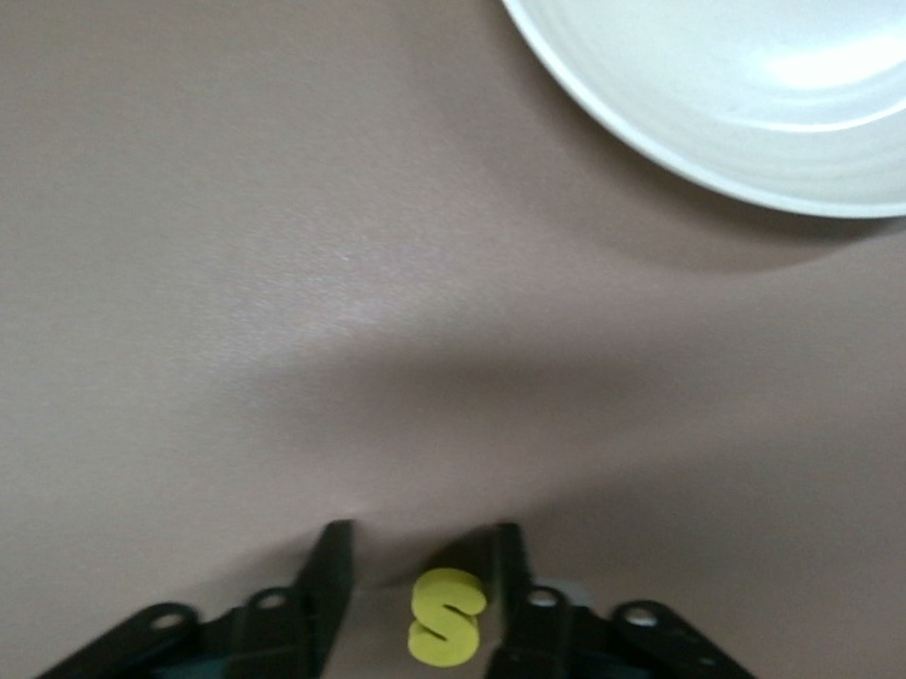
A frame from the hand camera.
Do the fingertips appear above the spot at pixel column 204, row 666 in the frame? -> yes
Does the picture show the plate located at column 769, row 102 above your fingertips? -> yes
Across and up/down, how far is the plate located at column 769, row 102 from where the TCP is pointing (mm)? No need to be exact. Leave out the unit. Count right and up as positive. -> [99, 132]
